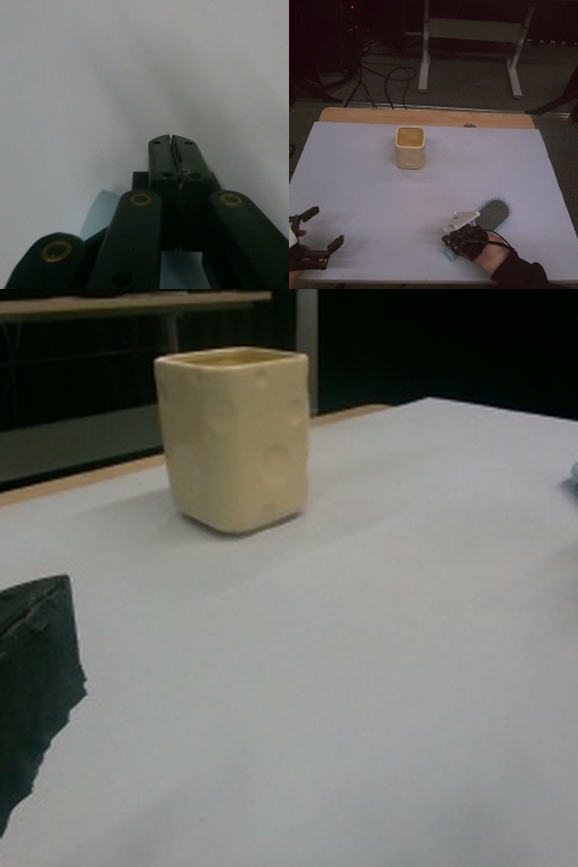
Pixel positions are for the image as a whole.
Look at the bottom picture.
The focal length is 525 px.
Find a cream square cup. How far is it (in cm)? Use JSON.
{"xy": [237, 437], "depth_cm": 32.6}
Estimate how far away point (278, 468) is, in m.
0.354
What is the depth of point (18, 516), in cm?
40.5
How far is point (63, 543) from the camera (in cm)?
36.3
